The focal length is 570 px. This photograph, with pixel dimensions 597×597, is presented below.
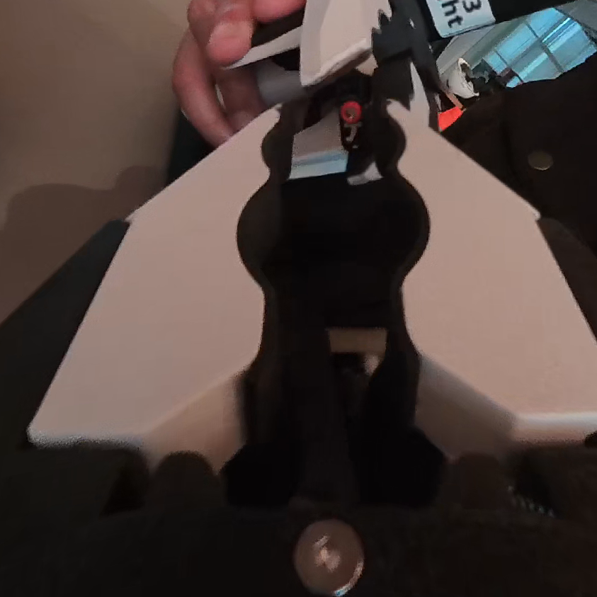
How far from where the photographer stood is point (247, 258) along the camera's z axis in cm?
9.0

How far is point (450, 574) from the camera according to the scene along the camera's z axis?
0.055m

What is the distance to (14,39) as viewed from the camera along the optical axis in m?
0.281

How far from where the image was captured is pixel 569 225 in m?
0.325

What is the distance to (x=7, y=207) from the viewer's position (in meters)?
0.219

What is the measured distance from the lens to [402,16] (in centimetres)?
21.5

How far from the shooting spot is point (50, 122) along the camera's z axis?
26.4cm

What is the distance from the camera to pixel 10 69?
0.264 metres
